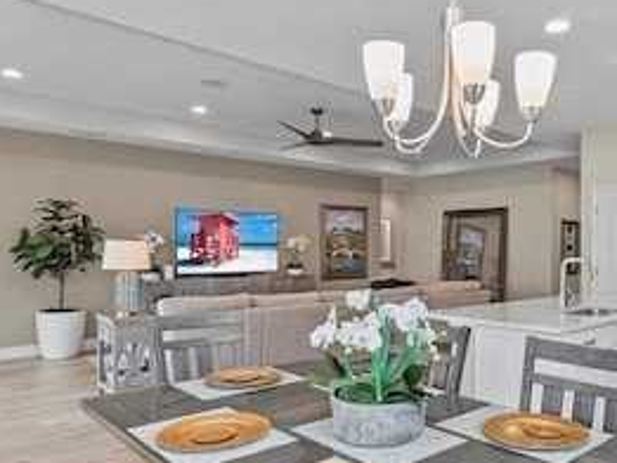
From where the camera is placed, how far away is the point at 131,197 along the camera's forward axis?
7741 millimetres

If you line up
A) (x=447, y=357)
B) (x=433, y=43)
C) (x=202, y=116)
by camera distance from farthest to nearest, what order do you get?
(x=202, y=116), (x=433, y=43), (x=447, y=357)

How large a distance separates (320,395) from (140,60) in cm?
366

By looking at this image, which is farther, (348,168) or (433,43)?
(348,168)

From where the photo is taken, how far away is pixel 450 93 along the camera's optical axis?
2.16m

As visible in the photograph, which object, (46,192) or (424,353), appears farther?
(46,192)

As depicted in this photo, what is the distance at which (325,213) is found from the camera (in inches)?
366

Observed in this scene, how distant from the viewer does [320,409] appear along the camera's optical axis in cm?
186

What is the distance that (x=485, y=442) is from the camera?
4.86 ft

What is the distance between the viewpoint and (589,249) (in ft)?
19.2

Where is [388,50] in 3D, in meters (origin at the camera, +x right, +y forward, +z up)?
(0.30, 2.00, 0.62)

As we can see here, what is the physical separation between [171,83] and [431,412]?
445 centimetres

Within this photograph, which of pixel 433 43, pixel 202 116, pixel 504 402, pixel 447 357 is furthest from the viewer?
pixel 202 116

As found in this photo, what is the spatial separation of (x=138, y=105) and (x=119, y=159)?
148 centimetres

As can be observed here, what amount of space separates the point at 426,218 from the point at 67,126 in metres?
5.81

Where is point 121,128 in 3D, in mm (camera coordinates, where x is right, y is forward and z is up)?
(-1912, 6817, 1097)

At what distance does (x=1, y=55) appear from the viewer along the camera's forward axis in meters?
5.00

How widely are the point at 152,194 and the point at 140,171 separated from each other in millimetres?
320

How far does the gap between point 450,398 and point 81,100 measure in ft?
17.8

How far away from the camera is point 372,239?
977 cm

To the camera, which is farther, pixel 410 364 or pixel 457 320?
pixel 457 320

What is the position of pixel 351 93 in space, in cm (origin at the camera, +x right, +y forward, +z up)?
(45, 542, 126)

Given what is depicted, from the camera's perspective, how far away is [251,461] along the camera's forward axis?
1.45 meters
